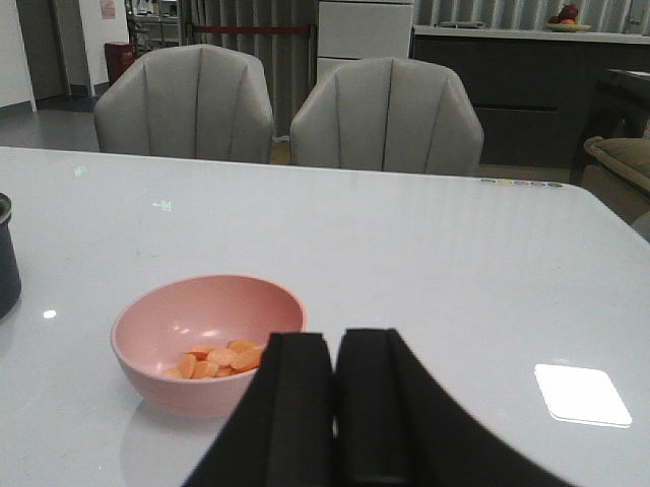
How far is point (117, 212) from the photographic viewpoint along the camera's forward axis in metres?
0.697

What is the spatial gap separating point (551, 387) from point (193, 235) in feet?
1.424

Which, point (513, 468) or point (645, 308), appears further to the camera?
point (645, 308)

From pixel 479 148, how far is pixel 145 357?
3.270 feet

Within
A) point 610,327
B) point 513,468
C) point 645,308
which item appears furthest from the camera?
point 645,308

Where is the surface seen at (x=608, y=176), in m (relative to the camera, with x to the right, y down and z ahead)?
(0.828, -0.161, 1.458)

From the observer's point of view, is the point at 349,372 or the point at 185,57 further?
the point at 185,57

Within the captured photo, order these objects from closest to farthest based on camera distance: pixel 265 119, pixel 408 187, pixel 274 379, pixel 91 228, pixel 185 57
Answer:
1. pixel 274 379
2. pixel 91 228
3. pixel 408 187
4. pixel 265 119
5. pixel 185 57

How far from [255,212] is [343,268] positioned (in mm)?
202

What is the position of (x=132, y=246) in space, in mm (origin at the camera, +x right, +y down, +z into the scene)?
(-226, 17, 600)

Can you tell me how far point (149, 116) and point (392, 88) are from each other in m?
0.654

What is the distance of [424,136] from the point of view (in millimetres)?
1275

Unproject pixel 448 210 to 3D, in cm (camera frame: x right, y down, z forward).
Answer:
(18.9, -3.2, 74.8)

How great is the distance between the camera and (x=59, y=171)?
856 mm

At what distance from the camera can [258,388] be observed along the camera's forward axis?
0.092 m

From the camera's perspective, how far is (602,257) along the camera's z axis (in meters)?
0.618

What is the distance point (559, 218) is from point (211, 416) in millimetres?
599

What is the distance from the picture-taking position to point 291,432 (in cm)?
8.1

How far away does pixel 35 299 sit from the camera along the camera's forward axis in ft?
1.585

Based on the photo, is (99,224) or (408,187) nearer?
(99,224)

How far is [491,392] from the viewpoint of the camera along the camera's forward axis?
1.269 ft

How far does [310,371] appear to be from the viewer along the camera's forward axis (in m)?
0.096

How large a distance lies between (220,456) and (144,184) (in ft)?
2.598
